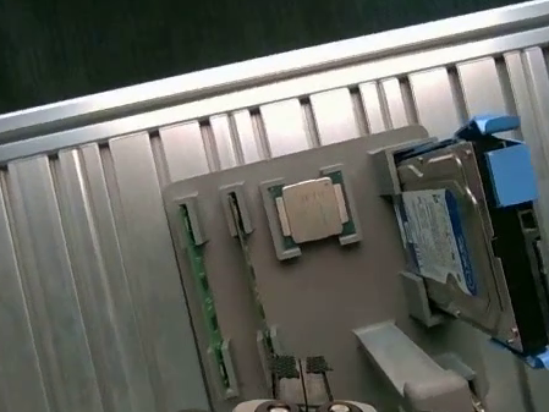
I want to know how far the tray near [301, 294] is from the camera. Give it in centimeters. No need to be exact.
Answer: 36cm
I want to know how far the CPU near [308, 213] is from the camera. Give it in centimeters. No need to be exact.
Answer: 35cm
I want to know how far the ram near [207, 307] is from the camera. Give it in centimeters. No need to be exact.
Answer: 34cm
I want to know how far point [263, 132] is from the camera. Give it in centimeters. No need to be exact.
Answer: 38cm
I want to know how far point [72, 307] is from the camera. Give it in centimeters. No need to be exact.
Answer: 37cm
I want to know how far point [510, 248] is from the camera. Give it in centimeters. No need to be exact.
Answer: 22cm
